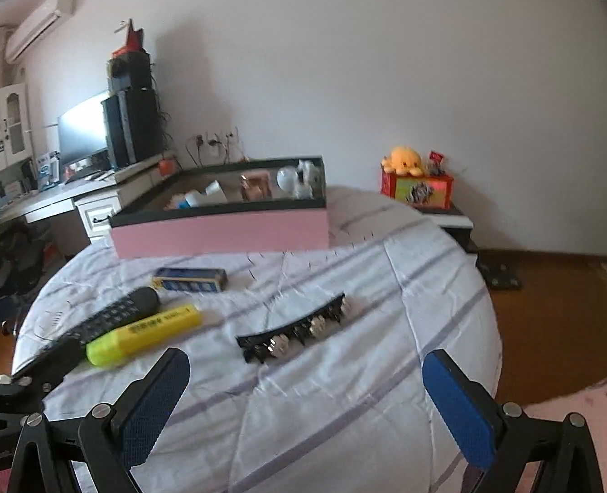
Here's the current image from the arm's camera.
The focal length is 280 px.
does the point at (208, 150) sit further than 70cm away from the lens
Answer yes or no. yes
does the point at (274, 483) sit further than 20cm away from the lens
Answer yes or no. no
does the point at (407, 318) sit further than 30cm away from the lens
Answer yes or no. no
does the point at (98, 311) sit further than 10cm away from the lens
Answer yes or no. yes
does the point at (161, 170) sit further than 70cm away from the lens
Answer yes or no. yes
